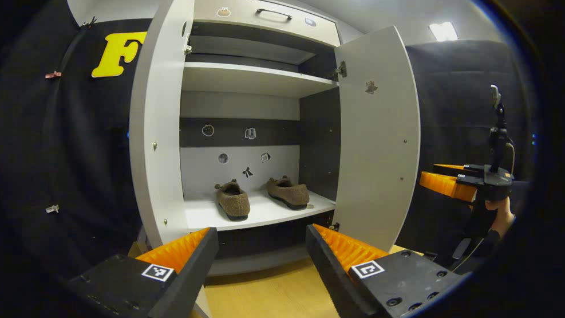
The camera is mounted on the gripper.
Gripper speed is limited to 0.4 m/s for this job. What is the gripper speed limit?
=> 0.4 m/s
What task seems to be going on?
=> Handling shoes in a cabinet
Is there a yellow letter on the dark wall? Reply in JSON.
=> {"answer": "yes"}
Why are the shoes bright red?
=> The shoes aren't bright red; they are brown.
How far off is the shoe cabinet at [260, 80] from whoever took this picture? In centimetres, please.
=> 50.6
